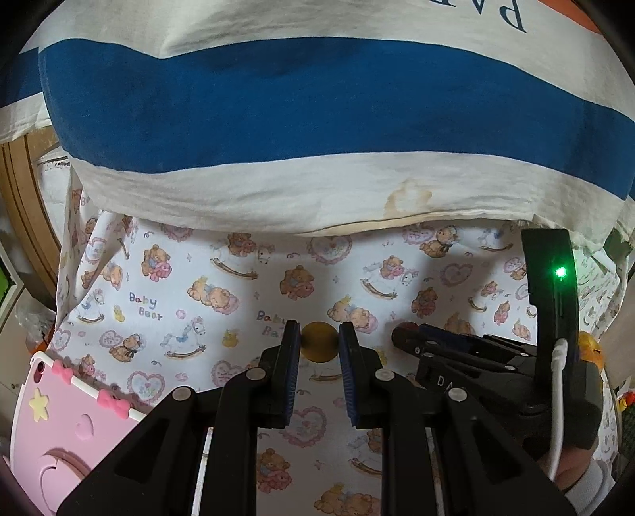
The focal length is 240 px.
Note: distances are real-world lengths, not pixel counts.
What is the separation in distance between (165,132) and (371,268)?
7.30 inches

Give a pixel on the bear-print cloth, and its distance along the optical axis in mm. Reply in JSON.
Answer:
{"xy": [238, 286], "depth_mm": 209}

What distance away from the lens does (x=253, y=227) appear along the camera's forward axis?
10.4cm

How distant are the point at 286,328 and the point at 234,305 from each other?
4.71 inches

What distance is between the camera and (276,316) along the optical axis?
215 millimetres

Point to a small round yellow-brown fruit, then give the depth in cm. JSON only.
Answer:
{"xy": [320, 342], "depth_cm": 11.4}

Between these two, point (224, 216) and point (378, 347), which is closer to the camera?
point (224, 216)

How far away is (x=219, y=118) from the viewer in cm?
8.0

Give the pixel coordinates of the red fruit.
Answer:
(405, 326)

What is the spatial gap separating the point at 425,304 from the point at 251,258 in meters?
0.178

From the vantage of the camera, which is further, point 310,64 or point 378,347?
point 378,347

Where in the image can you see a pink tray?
(60, 429)

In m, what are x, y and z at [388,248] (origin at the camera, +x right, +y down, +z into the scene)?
(0.061, -0.014, 0.200)

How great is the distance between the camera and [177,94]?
0.227 ft

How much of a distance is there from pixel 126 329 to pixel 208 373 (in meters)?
0.107

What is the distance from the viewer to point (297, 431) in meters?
0.144

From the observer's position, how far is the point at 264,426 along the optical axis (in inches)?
2.62

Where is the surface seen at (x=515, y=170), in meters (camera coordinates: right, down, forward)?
(0.108, -0.051, 0.092)

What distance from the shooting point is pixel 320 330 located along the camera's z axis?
0.382 feet

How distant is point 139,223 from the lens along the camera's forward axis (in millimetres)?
176

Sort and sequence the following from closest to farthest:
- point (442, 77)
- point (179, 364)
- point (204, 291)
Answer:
point (442, 77)
point (179, 364)
point (204, 291)

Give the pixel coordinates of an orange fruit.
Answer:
(591, 349)
